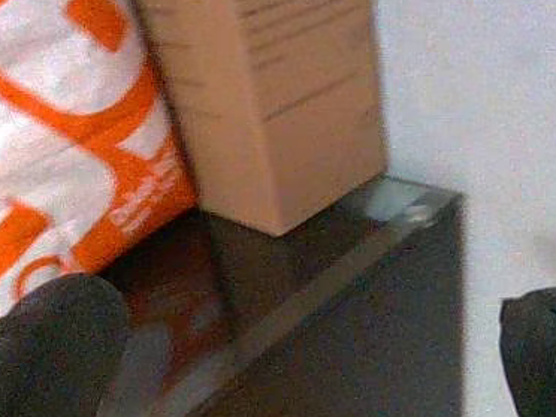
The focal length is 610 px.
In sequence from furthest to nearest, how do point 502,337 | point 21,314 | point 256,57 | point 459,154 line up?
point 459,154, point 256,57, point 502,337, point 21,314

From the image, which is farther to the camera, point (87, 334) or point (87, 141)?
point (87, 141)

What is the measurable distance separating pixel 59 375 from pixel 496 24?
1.752ft

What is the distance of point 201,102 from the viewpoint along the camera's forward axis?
585 mm

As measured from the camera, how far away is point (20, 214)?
50.6cm

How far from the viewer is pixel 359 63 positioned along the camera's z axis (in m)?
0.60

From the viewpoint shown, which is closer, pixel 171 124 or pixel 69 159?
pixel 69 159

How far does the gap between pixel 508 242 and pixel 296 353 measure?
0.27m

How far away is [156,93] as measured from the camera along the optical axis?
1.941ft

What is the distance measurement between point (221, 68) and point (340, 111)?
13.1cm

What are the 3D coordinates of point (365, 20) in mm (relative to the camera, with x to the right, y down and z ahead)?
(82, -176, 593)

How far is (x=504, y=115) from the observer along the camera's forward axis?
56.4 cm

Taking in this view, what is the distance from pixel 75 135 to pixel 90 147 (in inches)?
0.69

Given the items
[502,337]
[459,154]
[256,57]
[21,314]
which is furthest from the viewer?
[459,154]

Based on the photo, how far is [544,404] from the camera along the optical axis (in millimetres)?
84

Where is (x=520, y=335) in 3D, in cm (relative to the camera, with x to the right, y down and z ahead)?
(3.7, 2.0, 9.3)

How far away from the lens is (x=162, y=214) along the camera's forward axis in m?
0.62

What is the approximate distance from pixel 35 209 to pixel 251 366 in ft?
0.75

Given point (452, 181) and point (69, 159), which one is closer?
point (69, 159)

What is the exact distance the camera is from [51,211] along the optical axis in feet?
1.72

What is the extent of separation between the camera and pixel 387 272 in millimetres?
555

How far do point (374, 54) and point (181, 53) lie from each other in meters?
0.19

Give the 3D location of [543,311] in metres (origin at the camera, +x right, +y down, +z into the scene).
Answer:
(0.039, 0.015, 0.090)
